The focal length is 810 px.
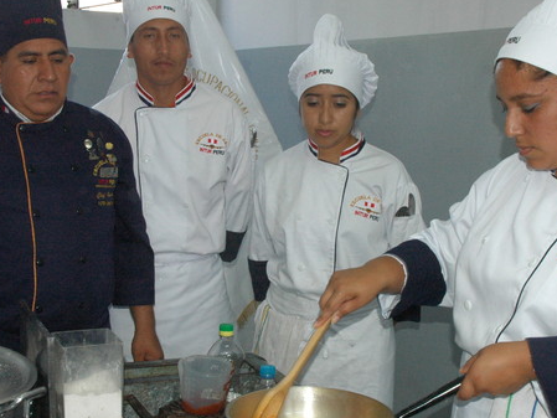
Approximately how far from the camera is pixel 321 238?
2.61 m

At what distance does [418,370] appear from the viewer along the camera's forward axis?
3003mm

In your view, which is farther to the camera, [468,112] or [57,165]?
[468,112]

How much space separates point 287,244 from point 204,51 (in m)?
1.23

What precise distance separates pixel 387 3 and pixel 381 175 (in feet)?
2.80

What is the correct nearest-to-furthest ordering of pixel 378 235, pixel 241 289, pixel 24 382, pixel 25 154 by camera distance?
pixel 24 382 → pixel 25 154 → pixel 378 235 → pixel 241 289

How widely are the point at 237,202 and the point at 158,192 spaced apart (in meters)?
0.32

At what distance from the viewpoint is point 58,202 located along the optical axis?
1989mm

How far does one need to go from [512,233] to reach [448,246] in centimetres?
24

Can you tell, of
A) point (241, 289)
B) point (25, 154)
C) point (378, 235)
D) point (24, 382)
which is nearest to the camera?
point (24, 382)

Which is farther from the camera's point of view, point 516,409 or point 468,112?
point 468,112

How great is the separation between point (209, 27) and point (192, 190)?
1019 millimetres

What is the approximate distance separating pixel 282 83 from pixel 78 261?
2234 mm

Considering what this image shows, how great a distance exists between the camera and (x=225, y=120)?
9.44ft

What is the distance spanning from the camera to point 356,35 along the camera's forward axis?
332cm

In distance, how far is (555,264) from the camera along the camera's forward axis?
4.92 feet

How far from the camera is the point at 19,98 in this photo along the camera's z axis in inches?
78.4

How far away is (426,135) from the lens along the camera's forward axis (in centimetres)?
294

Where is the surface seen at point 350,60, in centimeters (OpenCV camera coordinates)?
(23, -47, 262)

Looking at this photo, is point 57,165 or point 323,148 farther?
point 323,148

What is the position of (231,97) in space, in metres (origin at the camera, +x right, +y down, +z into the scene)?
(-0.20, -0.47, 3.43)

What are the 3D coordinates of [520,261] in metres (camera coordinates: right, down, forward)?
(0.46, 0.10, 1.56)

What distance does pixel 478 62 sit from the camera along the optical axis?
106 inches
